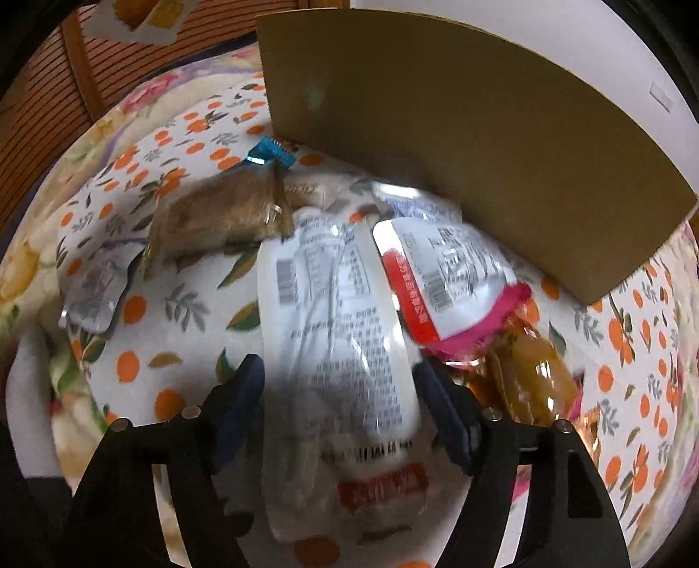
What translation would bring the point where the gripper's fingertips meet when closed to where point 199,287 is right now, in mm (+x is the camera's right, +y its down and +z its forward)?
(-85, -38, 14)

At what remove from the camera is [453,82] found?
9.7cm

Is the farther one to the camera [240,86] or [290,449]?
[240,86]

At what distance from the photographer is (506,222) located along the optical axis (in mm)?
144

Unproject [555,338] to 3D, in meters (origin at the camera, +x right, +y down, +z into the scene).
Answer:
(0.133, 0.030, 0.127)

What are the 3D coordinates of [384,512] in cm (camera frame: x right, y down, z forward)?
(1.9, 9.9, 8.9)

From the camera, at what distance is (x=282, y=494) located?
0.091m

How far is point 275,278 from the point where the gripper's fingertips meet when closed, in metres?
0.055

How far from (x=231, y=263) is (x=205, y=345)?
0.052 metres

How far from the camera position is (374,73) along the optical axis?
11.8 cm

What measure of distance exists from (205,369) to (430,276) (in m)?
0.121

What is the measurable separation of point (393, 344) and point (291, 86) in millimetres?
194

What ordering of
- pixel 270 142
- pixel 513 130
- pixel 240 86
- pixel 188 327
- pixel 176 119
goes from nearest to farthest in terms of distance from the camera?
pixel 513 130 < pixel 188 327 < pixel 270 142 < pixel 176 119 < pixel 240 86

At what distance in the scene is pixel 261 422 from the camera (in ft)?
0.353

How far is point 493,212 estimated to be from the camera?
0.146m

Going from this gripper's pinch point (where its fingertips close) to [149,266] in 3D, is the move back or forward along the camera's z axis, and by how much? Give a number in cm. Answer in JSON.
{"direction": "forward", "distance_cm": 2.1}

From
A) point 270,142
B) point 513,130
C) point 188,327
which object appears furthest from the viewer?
point 270,142

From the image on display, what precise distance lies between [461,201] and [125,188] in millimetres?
310

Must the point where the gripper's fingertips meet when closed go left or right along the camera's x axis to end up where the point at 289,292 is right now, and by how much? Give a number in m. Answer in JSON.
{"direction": "left", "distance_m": 0.027}

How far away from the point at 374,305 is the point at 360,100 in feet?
0.425

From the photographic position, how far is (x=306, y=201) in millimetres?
160

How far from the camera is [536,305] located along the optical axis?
0.138 m

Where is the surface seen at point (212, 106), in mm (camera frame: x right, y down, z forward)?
(-180, -255, 279)

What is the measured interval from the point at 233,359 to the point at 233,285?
0.043 metres

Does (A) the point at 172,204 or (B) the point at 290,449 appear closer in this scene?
(B) the point at 290,449

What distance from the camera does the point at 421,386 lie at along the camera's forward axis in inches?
4.13

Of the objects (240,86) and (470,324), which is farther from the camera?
(240,86)
